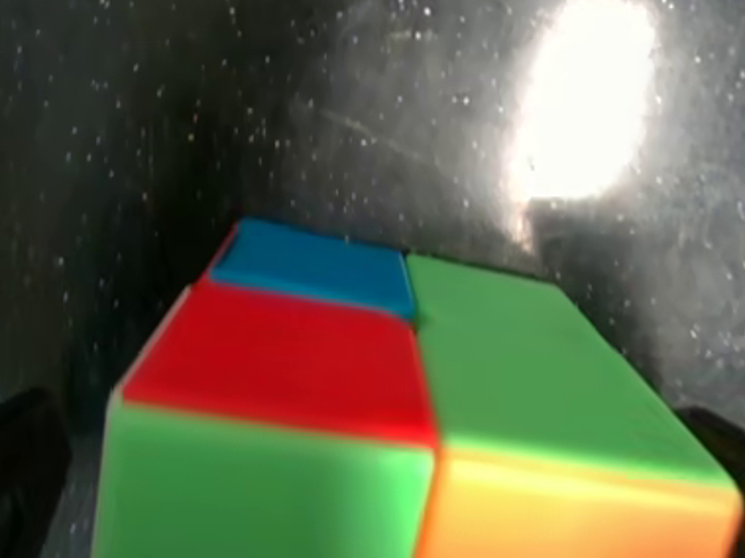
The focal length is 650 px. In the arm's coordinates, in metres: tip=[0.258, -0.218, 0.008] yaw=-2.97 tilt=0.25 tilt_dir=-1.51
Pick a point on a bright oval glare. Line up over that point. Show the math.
Bright oval glare: pixel (588, 85)
Spot straight below the gripper: (373, 393)
Offset right in the picture ≈ 0.030 m
Offset up in the picture ≈ 0.050 m
Picture right, in the arm's axes = (cos(yaw), sin(yaw)) = (cos(-2.97), sin(-2.97)) = (-0.985, -0.171)
Picture up, in the arm's axes = (-sin(yaw), cos(yaw)) = (0.171, -0.985)
Move = offset right × picture right + offset up × picture up = 0.030 × (-0.985, -0.171) + 0.050 × (0.171, -0.985) = (-0.021, -0.054) m
New position = tip + move = (0.258, -0.218) + (-0.021, -0.054) = (0.237, -0.272) m
Distance to move = √((-0.021)² + (-0.054)²) = 0.058 m
Lined up already (within 0.02 m)? 0.058 ≥ 0.02, so no
